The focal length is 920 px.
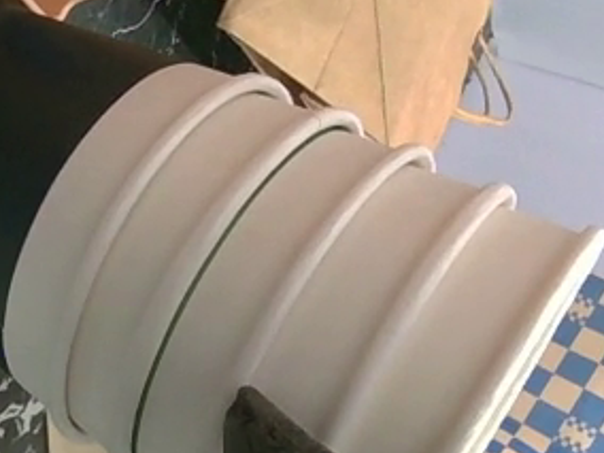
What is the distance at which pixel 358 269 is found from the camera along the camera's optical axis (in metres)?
0.151

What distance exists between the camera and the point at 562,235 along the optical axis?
0.524 ft

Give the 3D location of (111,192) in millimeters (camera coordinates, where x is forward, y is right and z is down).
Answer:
(158, -33, -6)

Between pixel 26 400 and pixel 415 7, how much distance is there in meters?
0.242

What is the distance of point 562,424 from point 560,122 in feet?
2.043

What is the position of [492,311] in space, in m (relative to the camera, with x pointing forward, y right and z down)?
(0.148, 0.028, 0.013)

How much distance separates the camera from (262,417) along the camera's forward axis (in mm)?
120

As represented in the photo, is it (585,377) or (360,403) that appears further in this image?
(585,377)

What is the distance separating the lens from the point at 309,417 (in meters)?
0.145

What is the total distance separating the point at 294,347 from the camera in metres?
0.148

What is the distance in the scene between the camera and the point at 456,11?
0.591 metres

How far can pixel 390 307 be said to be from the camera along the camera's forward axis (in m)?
0.149

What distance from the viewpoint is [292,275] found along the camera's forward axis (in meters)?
0.150

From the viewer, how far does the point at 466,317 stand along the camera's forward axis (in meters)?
0.148

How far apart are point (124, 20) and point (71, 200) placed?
0.650 feet

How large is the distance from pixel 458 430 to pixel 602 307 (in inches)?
10.41

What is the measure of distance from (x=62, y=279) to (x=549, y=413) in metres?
0.257

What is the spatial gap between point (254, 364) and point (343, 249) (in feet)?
0.077

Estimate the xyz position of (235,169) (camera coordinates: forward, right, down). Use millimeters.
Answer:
(159, -12, -10)
